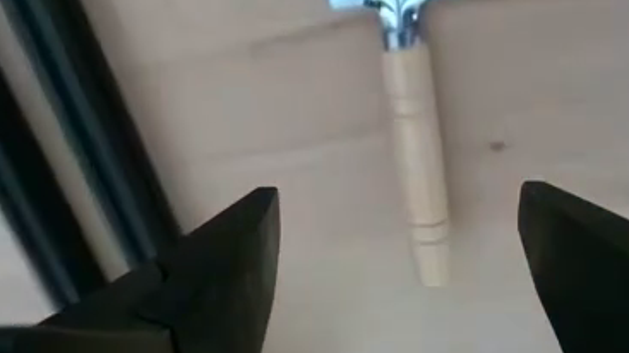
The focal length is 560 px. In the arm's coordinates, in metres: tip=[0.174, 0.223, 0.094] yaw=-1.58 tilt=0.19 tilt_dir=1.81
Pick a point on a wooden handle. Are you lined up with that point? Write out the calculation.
Wooden handle: at (410, 84)
Going straight down, the gripper lands at: (424, 53)
Offset right in the picture ≈ -0.005 m
Offset up in the picture ≈ -0.012 m
Picture right, in the arm's axes = (cos(yaw), sin(yaw)) = (cos(-1.58), sin(-1.58)) = (-0.009, -1.000)
Picture up, in the arm's axes = (-sin(yaw), cos(yaw)) = (1.000, -0.009)
Move = offset right × picture right + offset up × picture up = -0.005 × (-0.009, -1.000) + (-0.012) × (1.000, -0.009) = (-0.012, 0.005) m
Target = tip + move = (0.174, 0.223) + (-0.012, 0.005) = (0.162, 0.228) m
Distance to move = √((-0.012)² + 0.005²) = 0.013 m
Lined up (within 0.02 m)? 0.013 < 0.02, so yes
